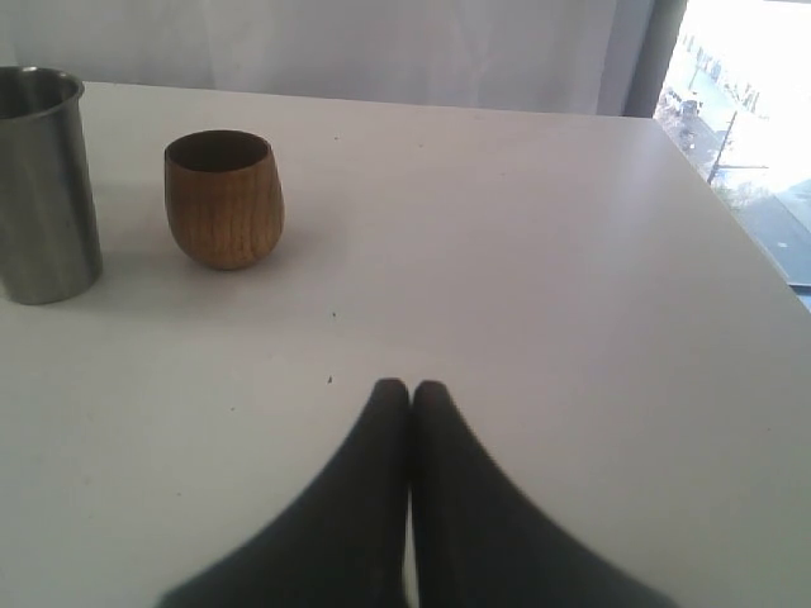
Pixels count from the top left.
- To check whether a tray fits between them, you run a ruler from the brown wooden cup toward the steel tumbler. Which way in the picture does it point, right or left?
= left
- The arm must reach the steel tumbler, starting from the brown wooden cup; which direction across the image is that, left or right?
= left
